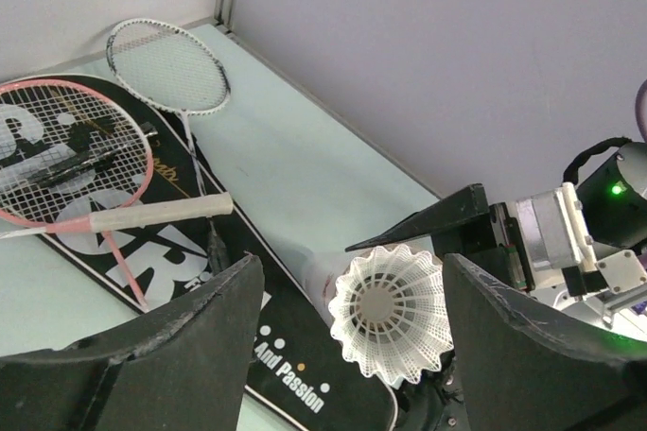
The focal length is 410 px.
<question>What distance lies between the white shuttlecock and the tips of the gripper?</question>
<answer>The distance from the fingertips to the white shuttlecock is 9.1 centimeters.</answer>
